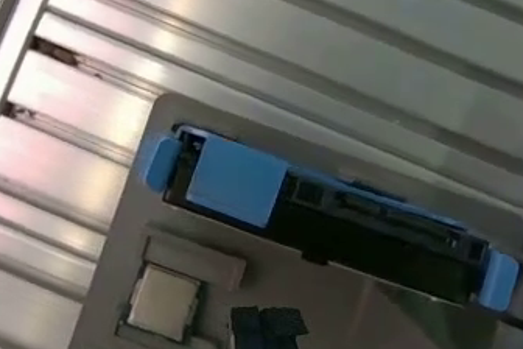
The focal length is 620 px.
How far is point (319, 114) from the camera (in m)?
0.35
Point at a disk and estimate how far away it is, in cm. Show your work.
Position in the image: (351, 217)
Opposite edges: (155, 156), (512, 288)
Apparent span = sqrt((512 - 155)**2 + (288 - 156)**2) = 381 px
True span ~ 11.2 cm
Depth = focal length * true span / apparent span = 620 * 11.2 / 381 = 18.2 cm
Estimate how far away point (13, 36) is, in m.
0.35
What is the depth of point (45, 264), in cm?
34.4
